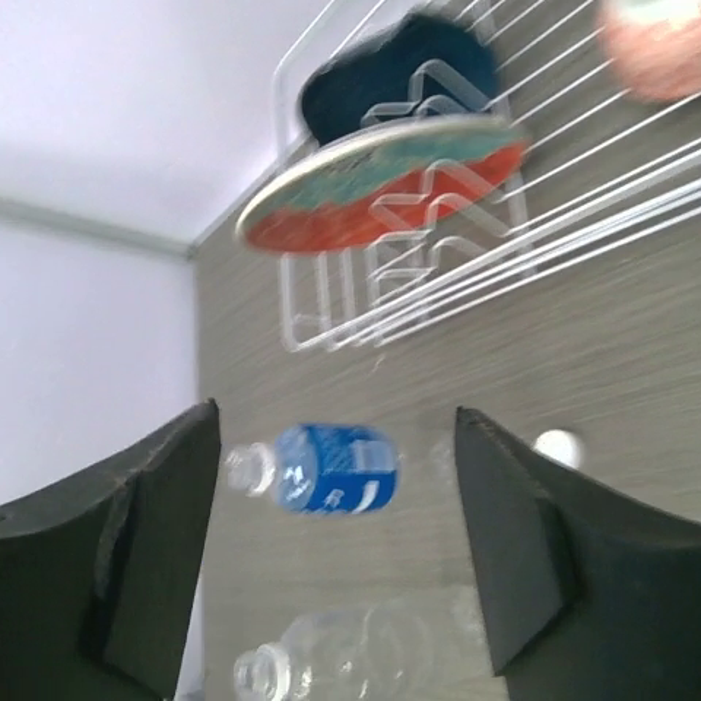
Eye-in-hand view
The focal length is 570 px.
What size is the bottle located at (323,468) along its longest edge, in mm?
118

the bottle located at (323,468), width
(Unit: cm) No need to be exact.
6

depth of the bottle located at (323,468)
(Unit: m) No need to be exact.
0.37

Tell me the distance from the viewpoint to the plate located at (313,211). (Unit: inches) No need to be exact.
18

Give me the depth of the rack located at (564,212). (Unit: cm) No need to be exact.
42

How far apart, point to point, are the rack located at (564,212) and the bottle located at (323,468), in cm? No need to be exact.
26

